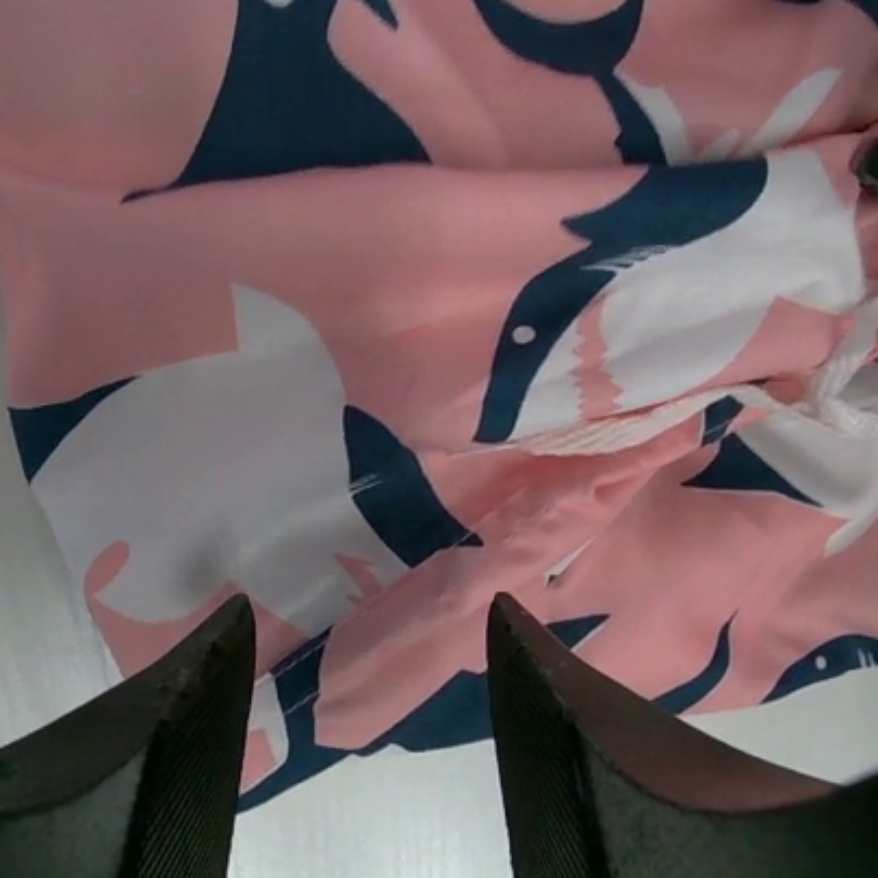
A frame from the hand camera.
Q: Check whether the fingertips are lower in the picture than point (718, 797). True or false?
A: False.
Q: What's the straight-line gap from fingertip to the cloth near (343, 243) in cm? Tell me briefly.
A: The cloth sits 6.5cm from the gripper's fingertips.
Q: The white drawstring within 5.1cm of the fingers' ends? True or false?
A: false
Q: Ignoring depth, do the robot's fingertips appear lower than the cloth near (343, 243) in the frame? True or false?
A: True.
